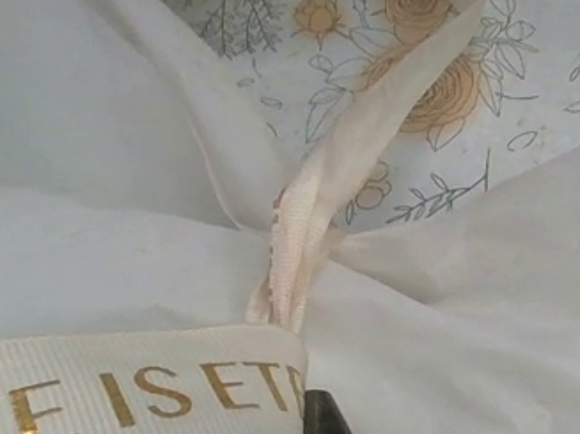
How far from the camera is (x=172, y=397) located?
4.55 inches

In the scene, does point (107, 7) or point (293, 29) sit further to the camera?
point (293, 29)

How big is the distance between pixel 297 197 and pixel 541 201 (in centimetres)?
5.9

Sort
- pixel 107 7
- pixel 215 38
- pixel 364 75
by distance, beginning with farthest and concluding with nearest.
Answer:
pixel 215 38 > pixel 364 75 > pixel 107 7

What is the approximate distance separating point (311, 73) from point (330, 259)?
122mm

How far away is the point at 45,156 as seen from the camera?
24.1 cm

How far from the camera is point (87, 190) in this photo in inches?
9.13

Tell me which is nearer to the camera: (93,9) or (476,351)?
(476,351)

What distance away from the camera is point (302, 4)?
31.5 cm

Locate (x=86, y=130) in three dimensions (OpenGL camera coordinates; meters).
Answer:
(-0.063, 0.026, -0.243)

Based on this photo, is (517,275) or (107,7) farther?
(107,7)

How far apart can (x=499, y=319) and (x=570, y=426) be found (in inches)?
1.23

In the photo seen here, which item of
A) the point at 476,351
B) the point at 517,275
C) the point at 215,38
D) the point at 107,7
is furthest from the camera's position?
the point at 215,38

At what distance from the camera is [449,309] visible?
18.1 cm

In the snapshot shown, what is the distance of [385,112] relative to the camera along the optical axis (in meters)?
0.219

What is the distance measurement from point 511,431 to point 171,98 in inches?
5.59

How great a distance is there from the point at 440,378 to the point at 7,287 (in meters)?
0.112

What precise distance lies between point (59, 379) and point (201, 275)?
0.257 ft

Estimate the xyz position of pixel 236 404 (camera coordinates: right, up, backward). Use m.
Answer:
(-0.008, -0.030, -0.121)

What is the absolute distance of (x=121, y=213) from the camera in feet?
0.683

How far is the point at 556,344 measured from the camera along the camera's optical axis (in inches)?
6.28

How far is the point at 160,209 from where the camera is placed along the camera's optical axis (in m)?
0.225

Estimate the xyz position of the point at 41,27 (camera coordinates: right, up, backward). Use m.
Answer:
(-0.083, 0.063, -0.268)
